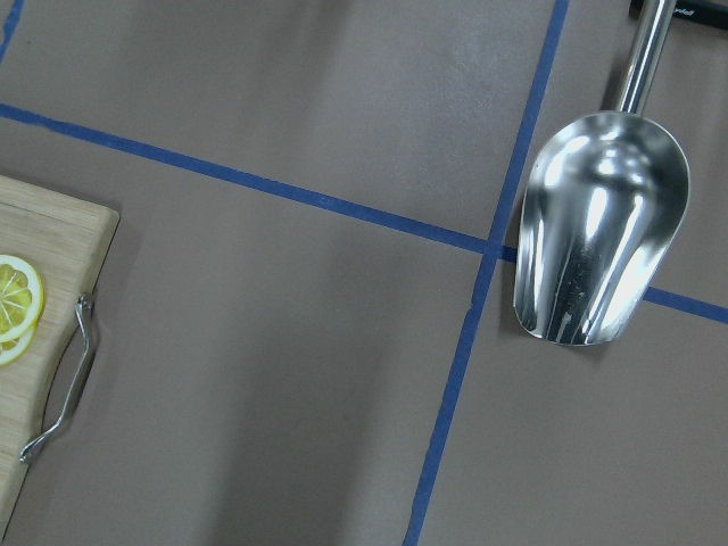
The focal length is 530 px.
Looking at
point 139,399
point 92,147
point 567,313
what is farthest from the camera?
point 92,147

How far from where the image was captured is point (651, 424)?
0.340 metres

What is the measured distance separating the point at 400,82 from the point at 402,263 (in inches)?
5.21

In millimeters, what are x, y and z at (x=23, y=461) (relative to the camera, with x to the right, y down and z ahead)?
(-227, 126, 347)

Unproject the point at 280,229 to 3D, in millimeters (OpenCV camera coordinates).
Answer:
(-60, -30, 371)

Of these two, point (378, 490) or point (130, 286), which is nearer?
point (378, 490)

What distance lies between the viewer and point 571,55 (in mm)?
376

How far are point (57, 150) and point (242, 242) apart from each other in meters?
0.158

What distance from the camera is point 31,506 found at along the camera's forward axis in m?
0.354

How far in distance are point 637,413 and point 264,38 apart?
0.370 m

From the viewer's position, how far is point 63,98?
0.393 metres

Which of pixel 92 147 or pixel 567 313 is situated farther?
pixel 92 147

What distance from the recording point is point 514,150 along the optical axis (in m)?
0.370

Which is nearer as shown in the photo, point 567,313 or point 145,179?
point 567,313

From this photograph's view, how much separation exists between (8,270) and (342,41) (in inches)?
11.10

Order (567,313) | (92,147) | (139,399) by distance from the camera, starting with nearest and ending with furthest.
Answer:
(567,313) < (139,399) < (92,147)

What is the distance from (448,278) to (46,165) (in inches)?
12.00

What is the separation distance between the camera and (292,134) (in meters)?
0.379

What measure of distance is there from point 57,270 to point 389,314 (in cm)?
22.8

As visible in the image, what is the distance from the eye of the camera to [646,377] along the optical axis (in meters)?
0.344

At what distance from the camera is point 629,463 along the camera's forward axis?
33.8 centimetres

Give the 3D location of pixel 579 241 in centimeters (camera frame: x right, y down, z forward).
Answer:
(13.3, -1.8, 32.7)

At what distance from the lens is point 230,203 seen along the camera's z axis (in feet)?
1.230
